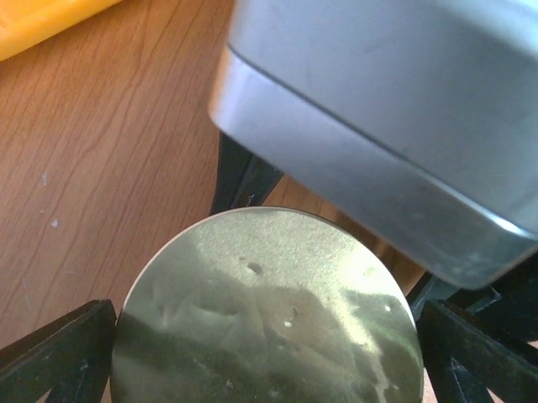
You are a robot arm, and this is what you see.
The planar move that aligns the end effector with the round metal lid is 0.1 cm left and 0.9 cm up.
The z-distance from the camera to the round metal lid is 8.8 cm.
